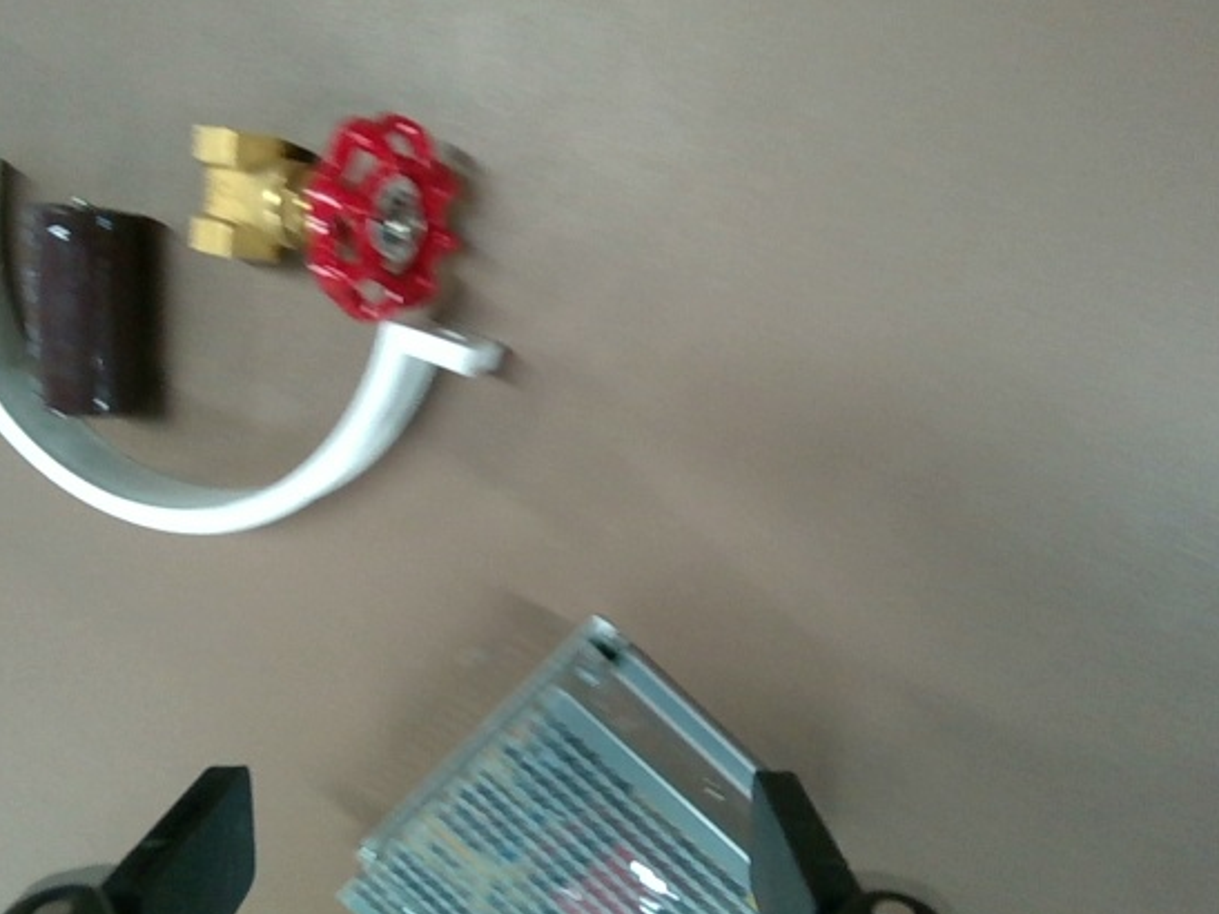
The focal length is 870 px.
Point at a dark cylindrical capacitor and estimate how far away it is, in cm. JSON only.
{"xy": [94, 306], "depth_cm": 25.5}
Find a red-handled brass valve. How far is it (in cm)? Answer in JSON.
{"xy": [359, 212], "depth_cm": 20.6}
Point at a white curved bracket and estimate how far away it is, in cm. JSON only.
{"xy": [172, 484], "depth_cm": 28.5}
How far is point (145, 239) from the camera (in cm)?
27.0
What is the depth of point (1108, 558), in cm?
22.6
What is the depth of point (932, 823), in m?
0.257
